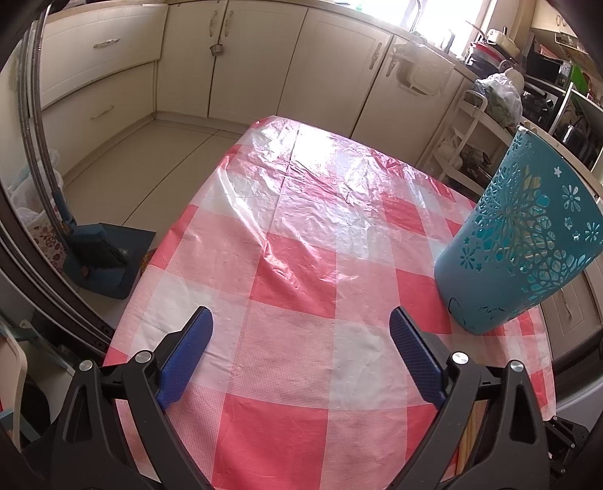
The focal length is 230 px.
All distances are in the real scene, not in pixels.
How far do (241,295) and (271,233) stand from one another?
0.055 meters

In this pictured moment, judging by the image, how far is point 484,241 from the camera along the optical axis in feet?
0.446

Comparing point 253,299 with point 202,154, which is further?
point 202,154

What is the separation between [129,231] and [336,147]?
638 millimetres

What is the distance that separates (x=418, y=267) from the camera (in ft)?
0.640

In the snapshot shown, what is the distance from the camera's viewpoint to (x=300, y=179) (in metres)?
0.224

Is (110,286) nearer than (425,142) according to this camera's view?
Yes

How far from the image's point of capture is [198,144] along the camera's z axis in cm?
97.3

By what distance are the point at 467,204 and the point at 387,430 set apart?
1.264 ft

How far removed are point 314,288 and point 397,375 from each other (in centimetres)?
8.2

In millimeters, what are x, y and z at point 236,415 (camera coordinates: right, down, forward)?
(-31, 84, 88)

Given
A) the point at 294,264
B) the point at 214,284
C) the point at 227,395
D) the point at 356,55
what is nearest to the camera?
the point at 227,395

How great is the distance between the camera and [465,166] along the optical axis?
2.507 feet

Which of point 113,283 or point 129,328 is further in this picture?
point 113,283

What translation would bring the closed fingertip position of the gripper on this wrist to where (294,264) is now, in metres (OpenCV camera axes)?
(-0.003, -0.022, 0.028)

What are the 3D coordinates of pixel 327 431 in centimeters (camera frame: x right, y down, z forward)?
(1.5, 9.9, 9.3)

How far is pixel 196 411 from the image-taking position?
83mm

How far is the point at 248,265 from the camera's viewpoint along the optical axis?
0.147 metres

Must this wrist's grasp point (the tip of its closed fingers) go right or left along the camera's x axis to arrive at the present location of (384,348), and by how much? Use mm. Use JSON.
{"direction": "right", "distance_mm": 56}

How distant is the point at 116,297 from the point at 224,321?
1.785ft

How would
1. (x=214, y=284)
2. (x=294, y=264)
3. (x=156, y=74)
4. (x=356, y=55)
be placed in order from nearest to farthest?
(x=214, y=284), (x=294, y=264), (x=356, y=55), (x=156, y=74)

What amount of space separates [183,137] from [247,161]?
105.4 cm

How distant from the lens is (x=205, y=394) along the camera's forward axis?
90 mm

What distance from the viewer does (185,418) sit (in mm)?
78

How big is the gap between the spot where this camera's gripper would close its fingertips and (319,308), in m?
0.018

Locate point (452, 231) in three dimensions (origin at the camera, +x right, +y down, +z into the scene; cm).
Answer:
(20.2, -1.7, 25.8)

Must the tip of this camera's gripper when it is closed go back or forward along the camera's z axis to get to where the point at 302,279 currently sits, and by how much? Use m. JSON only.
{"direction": "forward", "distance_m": 0.023}
